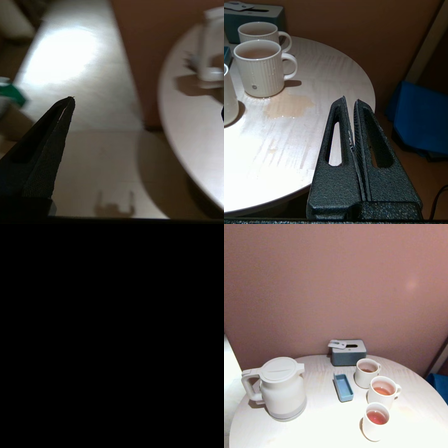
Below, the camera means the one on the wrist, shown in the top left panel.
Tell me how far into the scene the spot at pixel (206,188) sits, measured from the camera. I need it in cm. 30.1
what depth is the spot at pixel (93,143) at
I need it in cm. 122.8
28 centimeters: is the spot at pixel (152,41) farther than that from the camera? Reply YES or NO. YES
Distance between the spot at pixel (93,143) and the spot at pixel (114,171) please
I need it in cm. 22.3
